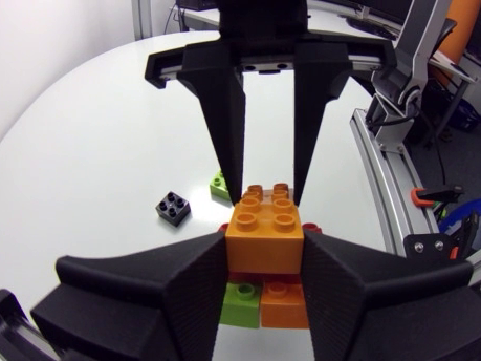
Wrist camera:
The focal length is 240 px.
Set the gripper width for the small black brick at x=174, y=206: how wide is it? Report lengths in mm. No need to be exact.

Maybe 35 millimeters.

